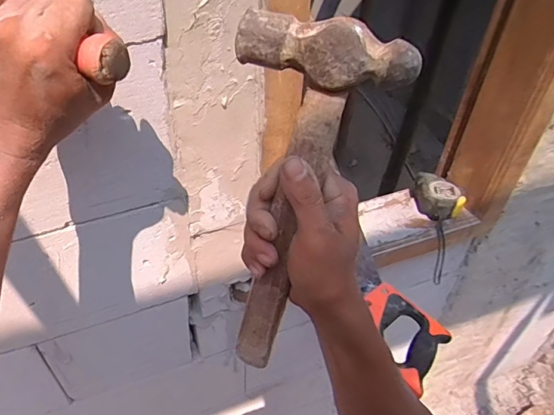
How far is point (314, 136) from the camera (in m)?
0.303
